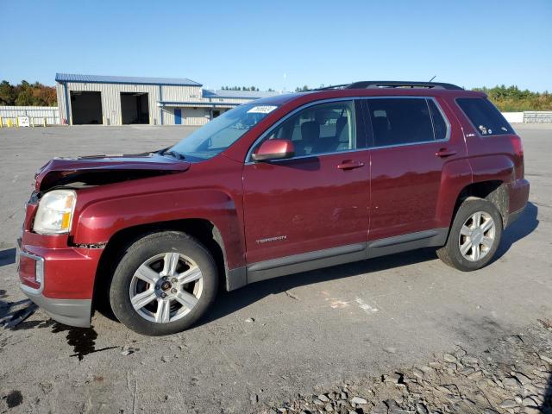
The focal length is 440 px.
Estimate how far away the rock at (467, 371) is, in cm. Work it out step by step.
Edges: (456, 369), (477, 372)
Real span ≈ 14.5 cm
Apparent span = sqrt((477 - 456)^2 + (372 - 369)^2) = 21 px
Depth = focal length * real span / apparent span = 440 * 14.5 / 21 = 303.8 cm
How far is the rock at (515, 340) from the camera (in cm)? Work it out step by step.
Edges: (506, 339), (523, 341)
Real span ≈ 13.6 cm
Apparent span = sqrt((523 - 506)^2 + (341 - 339)^2) = 17 px
Depth = focal length * real span / apparent span = 440 * 13.6 / 17 = 352.0 cm
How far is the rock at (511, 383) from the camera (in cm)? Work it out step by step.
Edges: (502, 384), (520, 384)
Real span ≈ 11.7 cm
Apparent span = 520 - 502 = 18 px
Depth = focal length * real span / apparent span = 440 * 11.7 / 18 = 286.0 cm
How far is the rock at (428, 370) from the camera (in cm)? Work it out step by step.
Edges: (420, 369), (434, 369)
Real span ≈ 9.9 cm
Apparent span = 434 - 420 = 14 px
Depth = focal length * real span / apparent span = 440 * 9.9 / 14 = 311.1 cm
